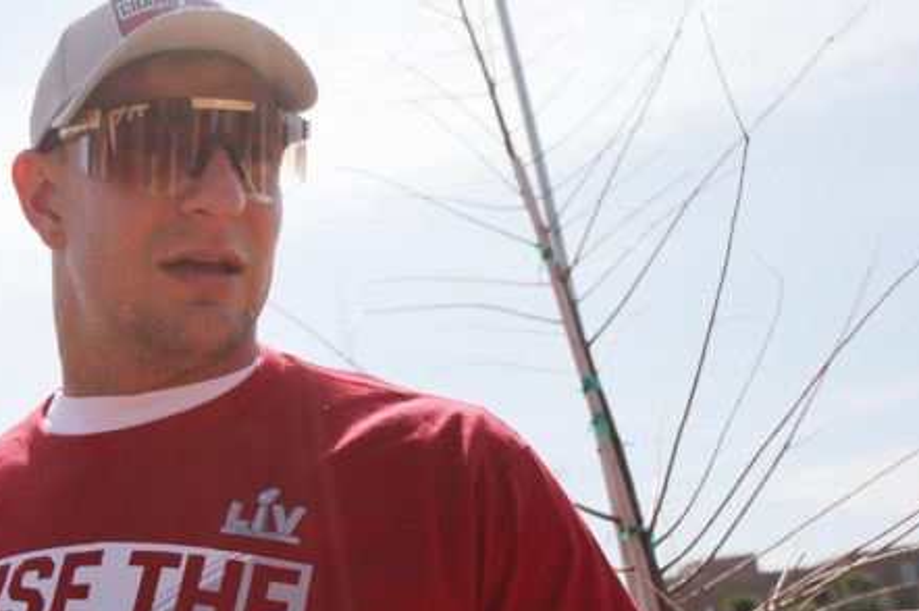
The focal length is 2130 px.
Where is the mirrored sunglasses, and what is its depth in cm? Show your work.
Position in the image: (190, 144)
Opposite edges: (59, 138), (304, 146)
Size in the image = sqrt((304 - 59)^2 + (146 - 138)^2) = 245 px
Real size ≈ 14.9 cm
Distance from the camera = focal length * real size / size in the image = 2130 * 14.9 / 245 = 129.5 cm
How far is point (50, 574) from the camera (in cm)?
122.8
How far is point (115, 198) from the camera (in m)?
1.287
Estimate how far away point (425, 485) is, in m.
1.198
